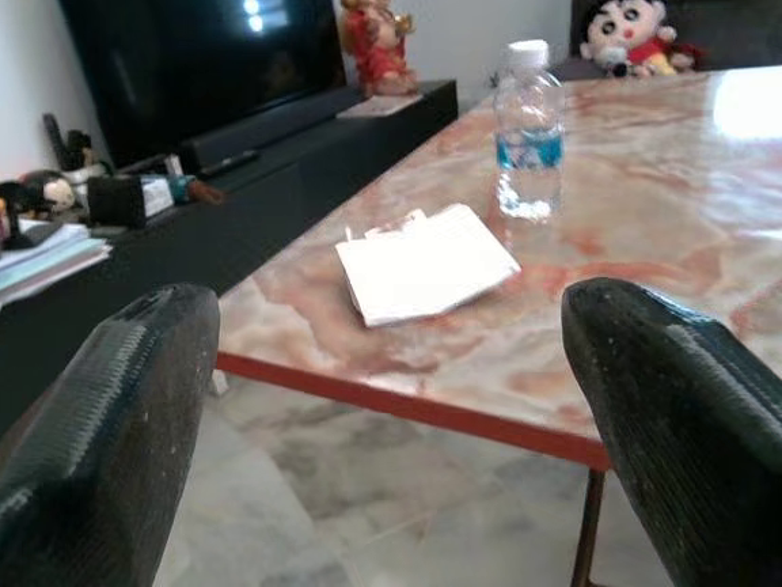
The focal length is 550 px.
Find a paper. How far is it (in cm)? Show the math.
Position in the image: (425, 264)
Endpoints: (351, 295), (491, 235)
Apparent size = √((491 - 351)² + (295 - 235)²) = 152 px
Actual size ≈ 11.1 cm
Distance = focal length · actual size / apparent size = 550 · 11.1 / 152 = 40.2 cm
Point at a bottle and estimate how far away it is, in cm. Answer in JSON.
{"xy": [528, 131], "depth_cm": 44.9}
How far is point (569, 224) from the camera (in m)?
0.462
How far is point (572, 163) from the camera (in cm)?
59.6
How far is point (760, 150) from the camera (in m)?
0.548
